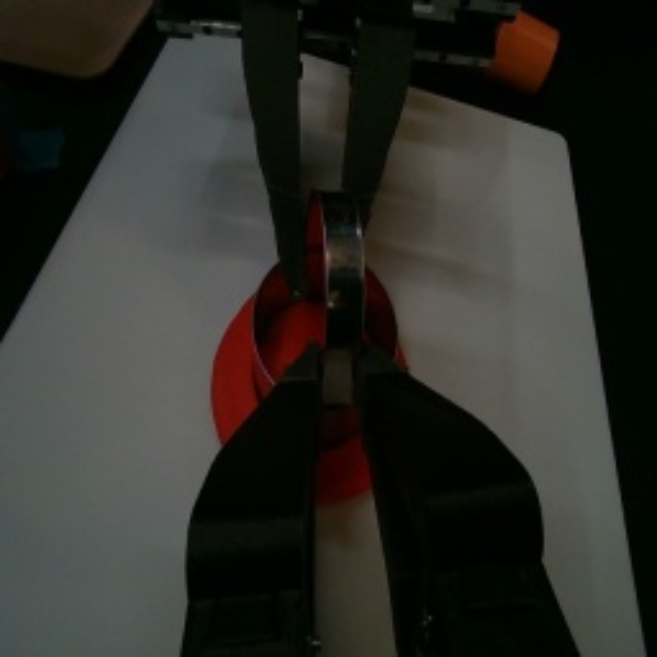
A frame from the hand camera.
Depth to the spot at <347, 419>, please.
Close to 13.5 centimeters.
Report the depth value at the spot at <270, 147>.
16.1 centimeters.
Give me the depth of the spot at <396, 101>.
16.3 centimeters, roughly.
